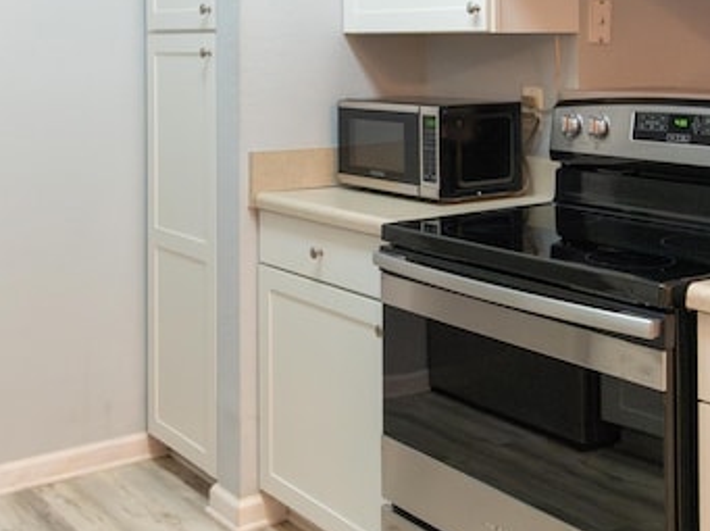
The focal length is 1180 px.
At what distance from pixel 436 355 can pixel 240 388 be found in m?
0.88

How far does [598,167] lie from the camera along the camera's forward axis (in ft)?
8.51

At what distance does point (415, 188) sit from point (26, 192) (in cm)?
111

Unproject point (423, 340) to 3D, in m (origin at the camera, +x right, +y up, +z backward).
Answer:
(0.13, -0.15, -2.30)

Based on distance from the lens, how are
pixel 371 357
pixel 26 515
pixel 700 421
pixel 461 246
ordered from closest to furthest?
pixel 700 421 → pixel 461 246 → pixel 371 357 → pixel 26 515

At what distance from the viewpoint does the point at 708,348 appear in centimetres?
179

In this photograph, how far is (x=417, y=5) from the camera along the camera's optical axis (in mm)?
2759

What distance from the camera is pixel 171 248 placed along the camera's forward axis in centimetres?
329

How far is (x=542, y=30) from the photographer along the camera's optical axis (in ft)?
8.73

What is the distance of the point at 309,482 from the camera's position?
2.84 metres

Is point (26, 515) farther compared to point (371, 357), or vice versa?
point (26, 515)

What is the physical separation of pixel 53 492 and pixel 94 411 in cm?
26

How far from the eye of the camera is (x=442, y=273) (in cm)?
220

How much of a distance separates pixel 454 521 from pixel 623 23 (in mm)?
1275

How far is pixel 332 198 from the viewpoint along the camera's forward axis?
2842mm

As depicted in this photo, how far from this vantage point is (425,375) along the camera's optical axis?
2304mm

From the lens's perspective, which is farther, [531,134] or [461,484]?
[531,134]

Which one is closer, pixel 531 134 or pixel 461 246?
pixel 461 246

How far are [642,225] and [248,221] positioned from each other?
3.32 ft

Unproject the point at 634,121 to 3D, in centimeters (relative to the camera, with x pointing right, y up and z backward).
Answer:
(58, 30, -246)

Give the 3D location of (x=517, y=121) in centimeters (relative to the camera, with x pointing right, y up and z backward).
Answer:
(39, 35, -284)

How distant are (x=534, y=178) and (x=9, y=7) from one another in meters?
1.45

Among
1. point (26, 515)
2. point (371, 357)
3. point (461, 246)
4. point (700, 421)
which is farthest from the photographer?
point (26, 515)
